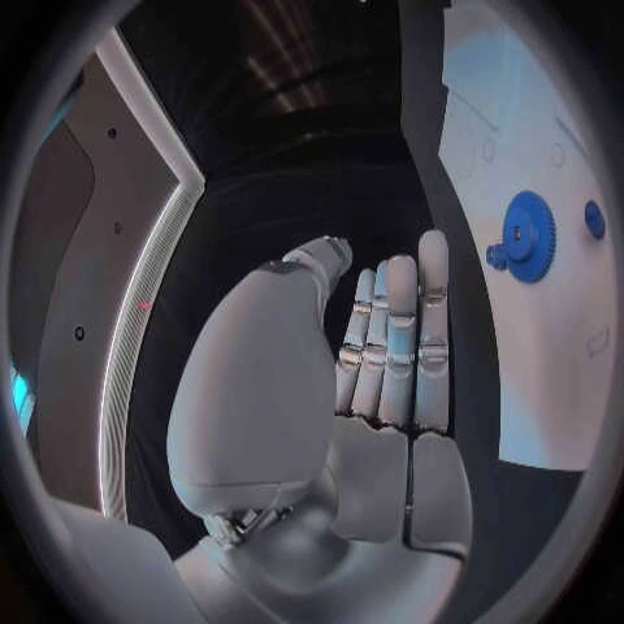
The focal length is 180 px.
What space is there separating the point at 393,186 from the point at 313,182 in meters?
0.363

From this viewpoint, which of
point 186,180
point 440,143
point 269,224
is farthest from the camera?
point 186,180

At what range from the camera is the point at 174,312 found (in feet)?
2.672

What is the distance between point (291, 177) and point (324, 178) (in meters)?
0.191

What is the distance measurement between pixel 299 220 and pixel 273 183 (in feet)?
1.056

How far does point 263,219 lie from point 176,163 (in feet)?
3.554

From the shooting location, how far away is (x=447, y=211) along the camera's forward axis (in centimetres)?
23.6

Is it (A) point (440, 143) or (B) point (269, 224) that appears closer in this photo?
(A) point (440, 143)

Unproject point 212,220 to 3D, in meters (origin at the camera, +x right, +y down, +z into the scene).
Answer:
(-0.644, -0.466, 0.941)

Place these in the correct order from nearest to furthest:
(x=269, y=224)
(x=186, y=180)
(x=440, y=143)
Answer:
1. (x=440, y=143)
2. (x=269, y=224)
3. (x=186, y=180)

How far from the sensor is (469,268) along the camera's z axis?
0.194 m

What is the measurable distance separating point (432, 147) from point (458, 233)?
6.47 inches

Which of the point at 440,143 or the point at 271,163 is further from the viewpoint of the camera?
the point at 271,163

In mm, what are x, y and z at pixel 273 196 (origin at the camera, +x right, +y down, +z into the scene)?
(-209, -471, 807)

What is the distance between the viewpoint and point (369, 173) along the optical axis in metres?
0.657

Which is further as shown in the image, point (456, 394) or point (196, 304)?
point (196, 304)

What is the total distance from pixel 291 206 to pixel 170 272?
917 mm

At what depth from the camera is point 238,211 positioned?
0.869 meters

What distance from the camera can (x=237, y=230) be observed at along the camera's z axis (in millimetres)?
818

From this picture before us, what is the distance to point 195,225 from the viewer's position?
1.004m

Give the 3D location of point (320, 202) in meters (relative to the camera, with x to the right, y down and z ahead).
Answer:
(0.025, -0.379, 0.697)

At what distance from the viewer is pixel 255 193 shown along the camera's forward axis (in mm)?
871

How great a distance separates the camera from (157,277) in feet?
3.010
